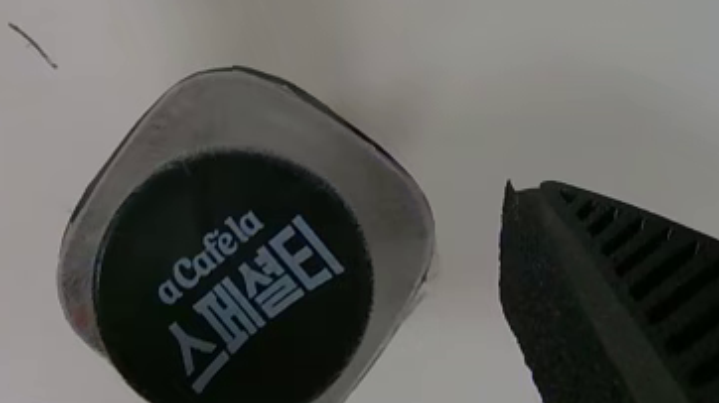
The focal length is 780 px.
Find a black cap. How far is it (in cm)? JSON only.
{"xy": [231, 282], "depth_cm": 10.6}
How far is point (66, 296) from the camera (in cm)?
15.0
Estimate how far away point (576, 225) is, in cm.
10.2
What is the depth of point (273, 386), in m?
0.11
